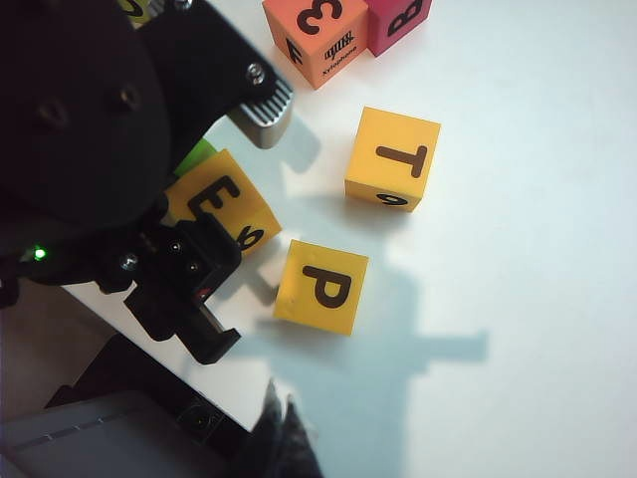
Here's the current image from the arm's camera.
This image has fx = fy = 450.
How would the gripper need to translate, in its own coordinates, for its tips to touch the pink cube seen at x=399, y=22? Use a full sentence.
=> In the tool frame, the pink cube seen at x=399, y=22 is offset from the fingertips by 57 mm right, 43 mm up and 295 mm forward.
